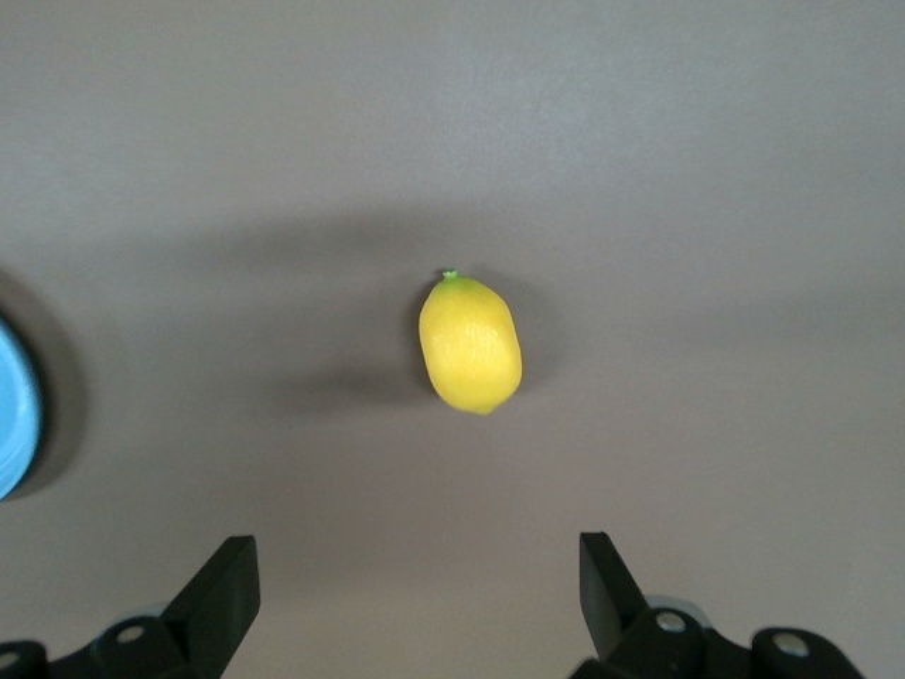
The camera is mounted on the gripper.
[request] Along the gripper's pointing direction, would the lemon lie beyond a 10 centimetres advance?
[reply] Yes
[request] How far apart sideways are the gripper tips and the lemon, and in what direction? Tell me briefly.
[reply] It's 1.9 centimetres to the right.
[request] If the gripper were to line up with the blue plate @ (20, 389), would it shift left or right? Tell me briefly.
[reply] For the blue plate, it's left.
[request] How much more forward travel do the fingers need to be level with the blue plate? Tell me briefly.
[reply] The blue plate: 21.4 centimetres.
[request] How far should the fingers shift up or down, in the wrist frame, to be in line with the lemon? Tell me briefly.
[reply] Nudge it 4.9 centimetres up.
